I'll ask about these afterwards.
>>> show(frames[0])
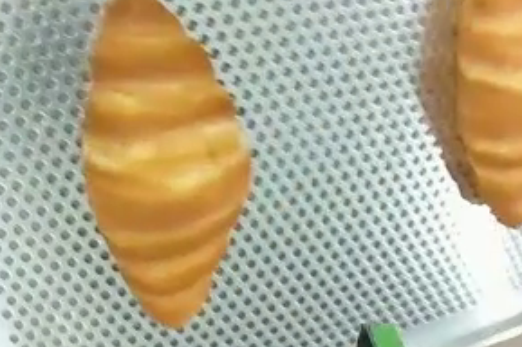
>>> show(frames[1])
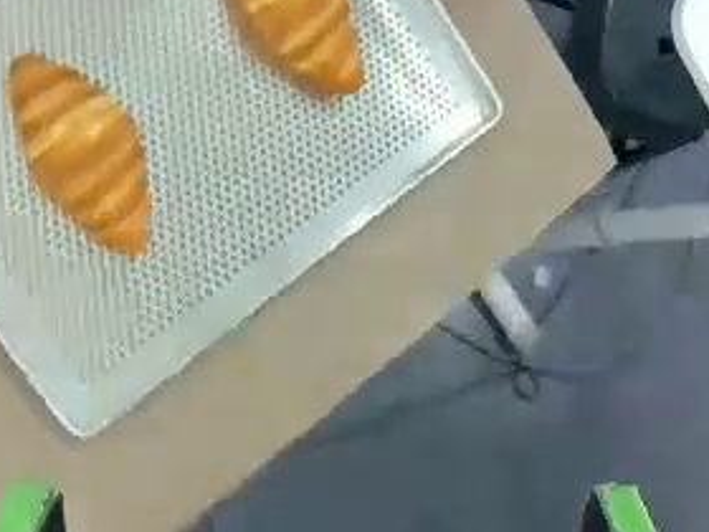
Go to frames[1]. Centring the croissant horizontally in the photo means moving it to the right.
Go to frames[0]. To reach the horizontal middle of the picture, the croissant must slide right.
